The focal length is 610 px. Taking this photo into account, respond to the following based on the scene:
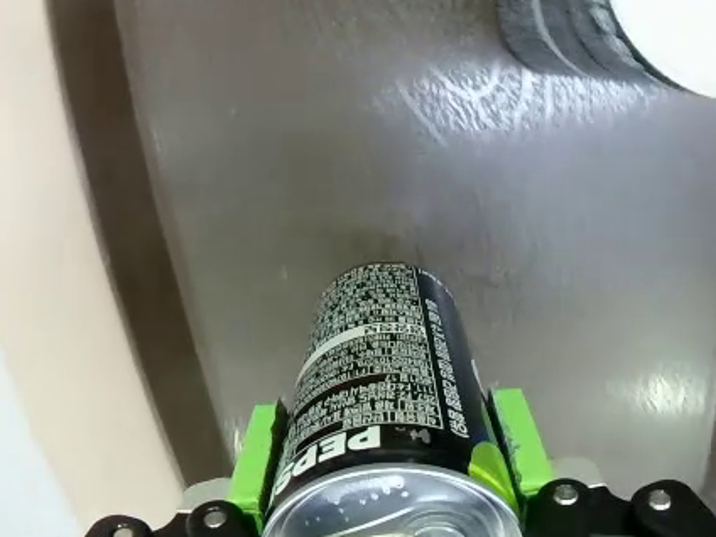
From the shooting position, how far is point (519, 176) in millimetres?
238

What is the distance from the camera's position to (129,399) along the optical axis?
281 mm

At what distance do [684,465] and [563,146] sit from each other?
19.2 centimetres

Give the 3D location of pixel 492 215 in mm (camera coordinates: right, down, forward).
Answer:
(54, -21, 244)

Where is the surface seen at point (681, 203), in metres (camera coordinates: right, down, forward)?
(0.141, -0.027, 0.240)

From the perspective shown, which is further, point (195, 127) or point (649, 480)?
point (649, 480)

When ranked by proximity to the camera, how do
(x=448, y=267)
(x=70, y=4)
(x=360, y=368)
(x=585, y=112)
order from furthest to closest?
(x=448, y=267)
(x=585, y=112)
(x=70, y=4)
(x=360, y=368)

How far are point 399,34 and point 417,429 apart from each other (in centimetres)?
16.1

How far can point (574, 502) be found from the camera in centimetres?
10.1

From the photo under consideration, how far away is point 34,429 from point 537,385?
26.0 cm

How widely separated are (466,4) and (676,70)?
0.123 meters

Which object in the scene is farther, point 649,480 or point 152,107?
point 649,480

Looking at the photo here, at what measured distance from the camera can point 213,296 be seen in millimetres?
259

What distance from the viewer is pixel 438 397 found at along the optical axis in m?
0.124

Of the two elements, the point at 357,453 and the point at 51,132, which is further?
the point at 51,132

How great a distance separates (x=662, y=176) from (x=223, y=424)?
0.229 meters

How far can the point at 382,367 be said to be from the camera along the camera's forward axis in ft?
0.445

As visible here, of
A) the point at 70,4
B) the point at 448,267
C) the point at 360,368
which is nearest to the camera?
the point at 360,368

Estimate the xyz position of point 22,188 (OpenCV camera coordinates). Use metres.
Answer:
(-0.150, -0.035, 0.244)

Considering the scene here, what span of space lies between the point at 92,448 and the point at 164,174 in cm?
15.6

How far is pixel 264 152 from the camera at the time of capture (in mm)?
237

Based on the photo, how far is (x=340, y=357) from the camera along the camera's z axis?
0.477ft

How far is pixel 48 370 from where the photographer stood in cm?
27.7
